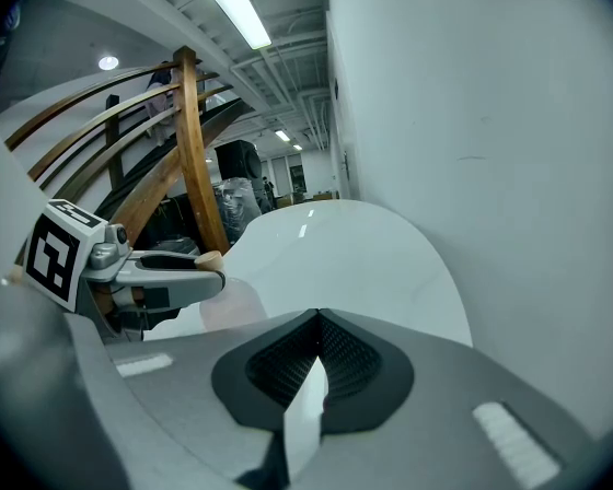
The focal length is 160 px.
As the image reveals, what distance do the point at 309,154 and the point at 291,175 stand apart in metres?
0.638

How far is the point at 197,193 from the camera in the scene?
108.8 cm

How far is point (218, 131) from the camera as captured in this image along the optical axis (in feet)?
4.615

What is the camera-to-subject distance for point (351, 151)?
1146 millimetres

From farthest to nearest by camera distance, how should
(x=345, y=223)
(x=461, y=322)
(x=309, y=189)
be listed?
(x=309, y=189) → (x=345, y=223) → (x=461, y=322)

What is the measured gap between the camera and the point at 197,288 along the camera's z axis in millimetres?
126

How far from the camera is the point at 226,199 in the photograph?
150.7 cm

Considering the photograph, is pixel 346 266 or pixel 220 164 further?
pixel 220 164

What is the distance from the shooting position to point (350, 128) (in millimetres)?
948

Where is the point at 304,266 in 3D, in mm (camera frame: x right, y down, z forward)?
(-3, 42, 329)

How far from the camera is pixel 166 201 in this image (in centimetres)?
132.0

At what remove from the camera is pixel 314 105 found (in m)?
2.123

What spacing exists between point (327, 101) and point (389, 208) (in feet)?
8.277

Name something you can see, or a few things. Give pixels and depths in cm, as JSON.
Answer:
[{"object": "white table", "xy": [344, 242], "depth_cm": 38.6}]

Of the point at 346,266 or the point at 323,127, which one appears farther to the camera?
the point at 323,127

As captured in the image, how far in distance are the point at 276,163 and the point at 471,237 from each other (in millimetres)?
4034

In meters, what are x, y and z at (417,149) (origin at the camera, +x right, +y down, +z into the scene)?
(0.242, -0.209, 0.288)

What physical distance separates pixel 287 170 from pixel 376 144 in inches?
137.87
